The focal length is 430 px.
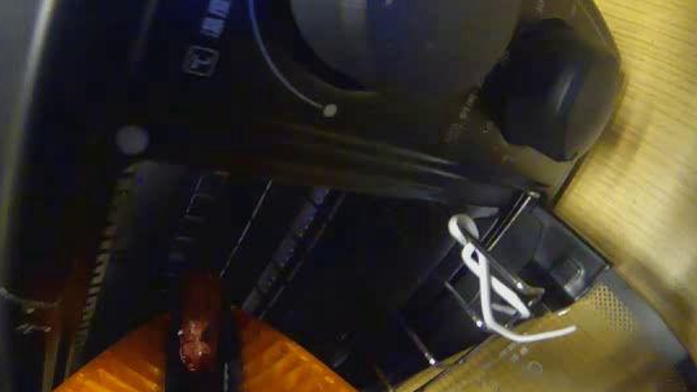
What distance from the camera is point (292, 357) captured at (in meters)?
0.11

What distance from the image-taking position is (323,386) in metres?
0.10

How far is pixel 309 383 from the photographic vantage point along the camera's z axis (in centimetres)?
10.0

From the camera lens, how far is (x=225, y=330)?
0.12 meters
